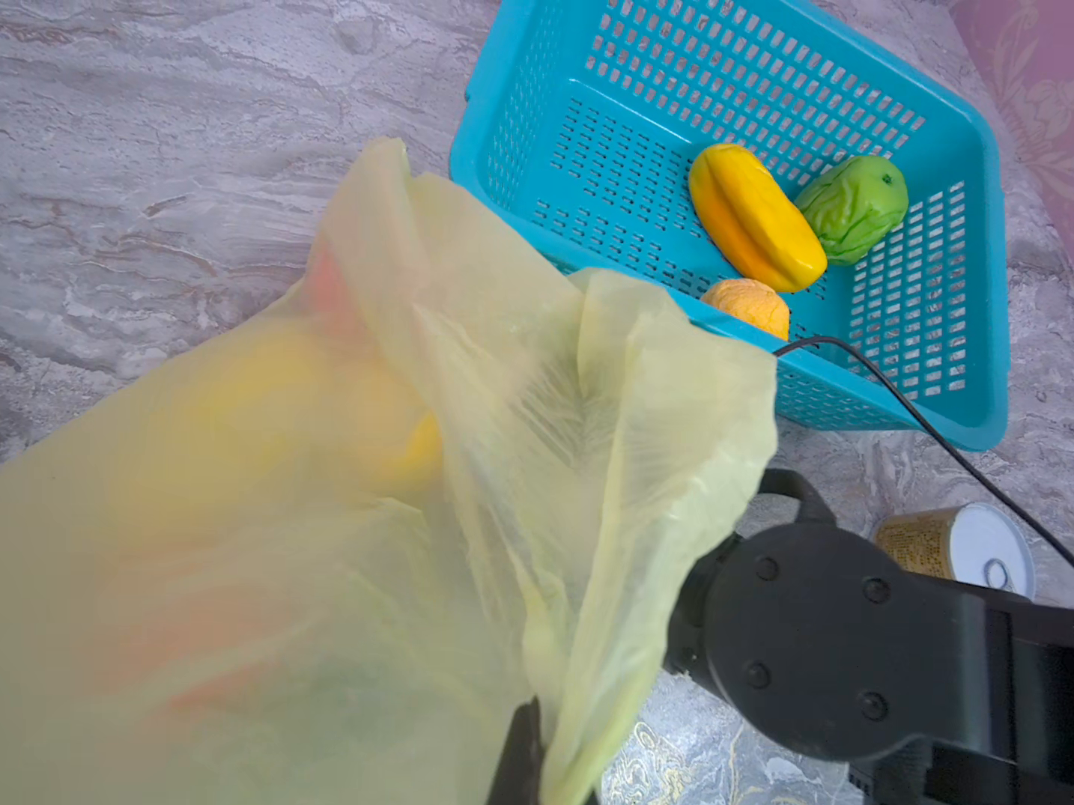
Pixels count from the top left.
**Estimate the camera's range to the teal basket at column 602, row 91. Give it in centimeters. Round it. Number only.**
41

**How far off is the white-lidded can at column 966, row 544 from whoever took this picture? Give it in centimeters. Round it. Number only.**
33

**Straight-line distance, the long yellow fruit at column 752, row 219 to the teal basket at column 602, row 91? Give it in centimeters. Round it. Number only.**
16

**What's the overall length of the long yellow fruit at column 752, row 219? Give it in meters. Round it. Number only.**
0.12

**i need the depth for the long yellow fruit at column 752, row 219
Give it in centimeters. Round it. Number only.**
37

